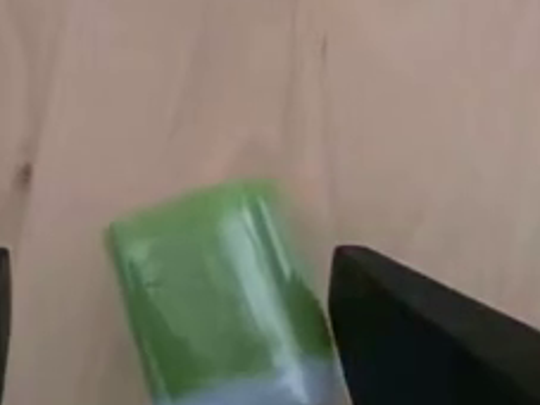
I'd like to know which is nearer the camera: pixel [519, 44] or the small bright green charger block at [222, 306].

small bright green charger block at [222, 306]

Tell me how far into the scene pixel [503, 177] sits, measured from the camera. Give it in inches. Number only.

5.5

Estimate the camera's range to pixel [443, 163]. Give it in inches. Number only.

5.6

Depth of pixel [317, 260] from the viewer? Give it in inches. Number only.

5.5

